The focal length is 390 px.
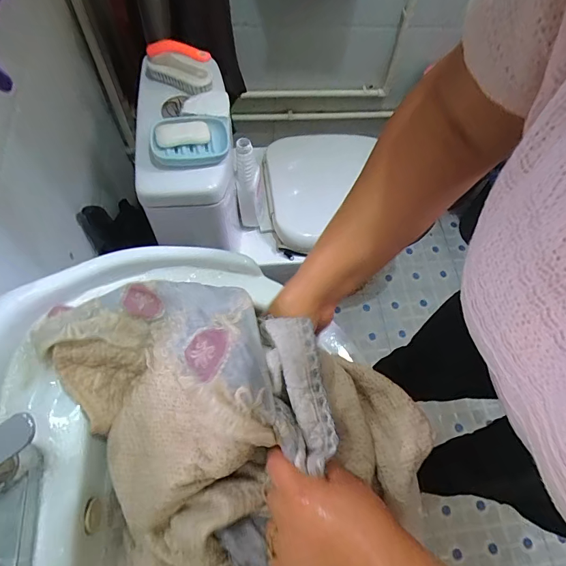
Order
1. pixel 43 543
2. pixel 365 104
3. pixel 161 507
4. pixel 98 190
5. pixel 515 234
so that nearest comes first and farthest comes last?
pixel 515 234 < pixel 161 507 < pixel 43 543 < pixel 98 190 < pixel 365 104

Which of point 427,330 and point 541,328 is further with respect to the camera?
point 427,330

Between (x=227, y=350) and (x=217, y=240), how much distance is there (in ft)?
1.868

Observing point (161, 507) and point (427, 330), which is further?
point (427, 330)

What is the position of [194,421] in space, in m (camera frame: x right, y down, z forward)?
(-0.078, 0.122, 0.344)

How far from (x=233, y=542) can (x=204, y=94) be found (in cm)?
67.2

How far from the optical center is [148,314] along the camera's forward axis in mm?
430

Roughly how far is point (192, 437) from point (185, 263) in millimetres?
207

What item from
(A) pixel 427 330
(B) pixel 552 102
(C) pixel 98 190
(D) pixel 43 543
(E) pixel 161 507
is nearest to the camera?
(B) pixel 552 102

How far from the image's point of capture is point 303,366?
318mm

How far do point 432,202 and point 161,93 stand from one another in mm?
563

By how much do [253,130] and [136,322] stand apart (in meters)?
1.106

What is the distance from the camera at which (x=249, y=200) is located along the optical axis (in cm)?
84.1

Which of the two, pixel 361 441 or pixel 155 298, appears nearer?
pixel 361 441

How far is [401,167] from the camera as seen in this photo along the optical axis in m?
0.332

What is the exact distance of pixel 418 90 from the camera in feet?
1.071

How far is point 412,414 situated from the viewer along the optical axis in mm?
367

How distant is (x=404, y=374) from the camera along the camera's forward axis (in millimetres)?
802

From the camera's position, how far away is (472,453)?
3.053 ft

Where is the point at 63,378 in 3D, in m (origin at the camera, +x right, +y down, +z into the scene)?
(-0.223, 0.097, 0.399)

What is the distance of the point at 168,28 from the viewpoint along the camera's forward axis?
714 mm

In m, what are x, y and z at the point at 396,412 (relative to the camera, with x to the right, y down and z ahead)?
(0.107, 0.121, 0.368)

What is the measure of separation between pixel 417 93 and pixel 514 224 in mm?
167
